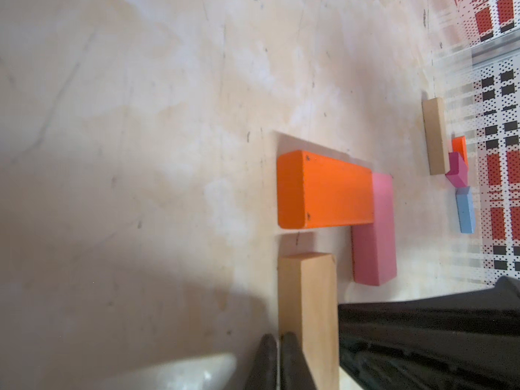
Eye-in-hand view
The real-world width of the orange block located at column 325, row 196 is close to 1.1 inches.
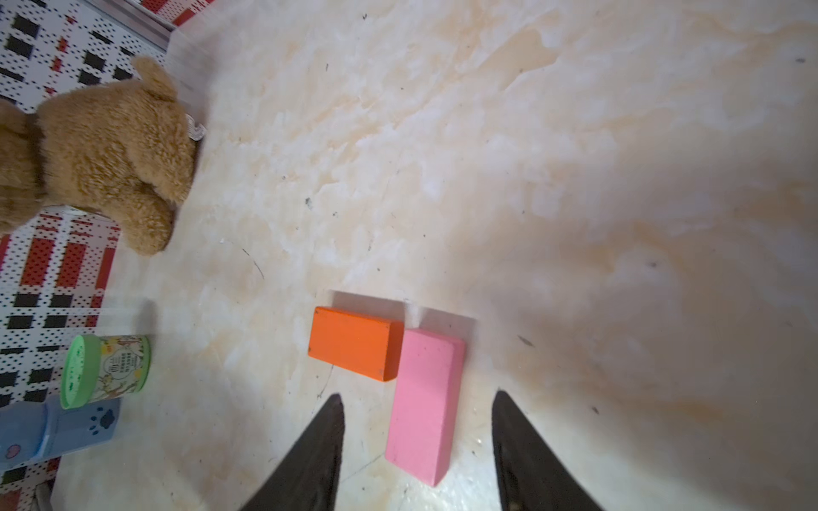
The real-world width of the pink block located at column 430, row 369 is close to 1.2 inches.
